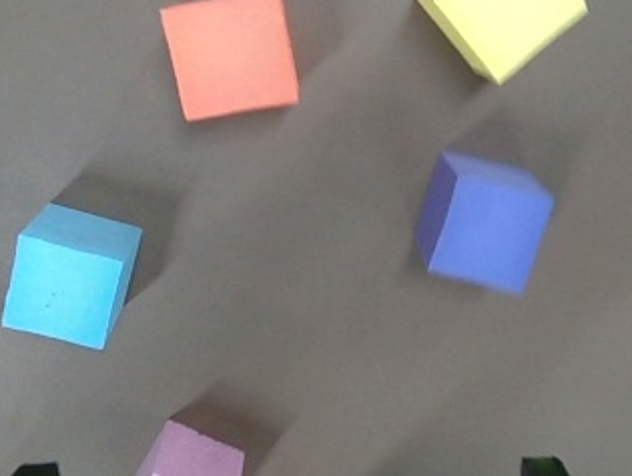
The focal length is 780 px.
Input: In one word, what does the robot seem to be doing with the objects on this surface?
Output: picking
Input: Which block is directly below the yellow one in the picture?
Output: the dark blue block
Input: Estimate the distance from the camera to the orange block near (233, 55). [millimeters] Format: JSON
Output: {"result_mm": 410}
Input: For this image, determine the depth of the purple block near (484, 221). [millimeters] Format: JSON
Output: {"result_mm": 443}
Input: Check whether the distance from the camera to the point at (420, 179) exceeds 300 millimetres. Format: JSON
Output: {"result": true}
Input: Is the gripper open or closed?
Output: open
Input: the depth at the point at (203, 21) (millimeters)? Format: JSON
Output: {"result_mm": 403}
